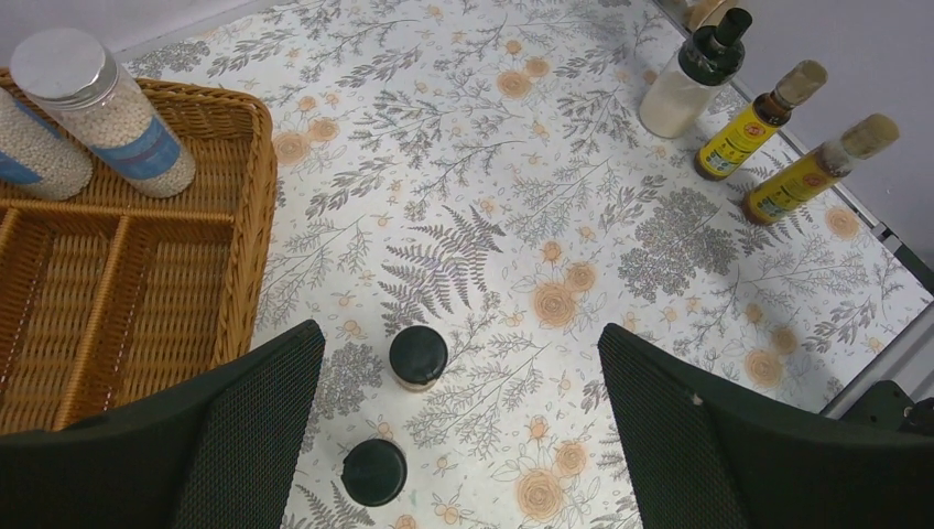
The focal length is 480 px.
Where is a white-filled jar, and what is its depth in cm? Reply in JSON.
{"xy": [69, 76], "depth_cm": 30.9}
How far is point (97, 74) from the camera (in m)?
0.312
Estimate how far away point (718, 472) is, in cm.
8.0
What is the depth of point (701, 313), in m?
0.482
